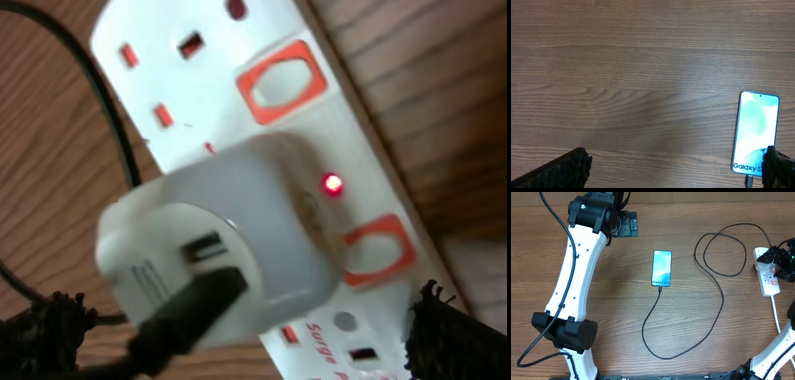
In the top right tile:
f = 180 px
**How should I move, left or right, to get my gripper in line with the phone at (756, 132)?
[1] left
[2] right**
2

